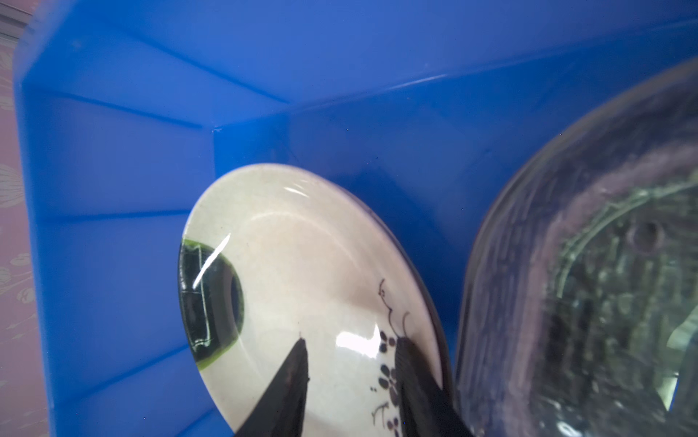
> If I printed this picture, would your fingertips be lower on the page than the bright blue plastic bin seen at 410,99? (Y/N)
Y
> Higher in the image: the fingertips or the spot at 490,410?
the fingertips
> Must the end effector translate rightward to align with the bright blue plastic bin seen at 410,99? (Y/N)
Y
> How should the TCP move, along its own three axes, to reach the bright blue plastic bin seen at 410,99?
2.7 cm right, 8.2 cm up and 5.9 cm forward
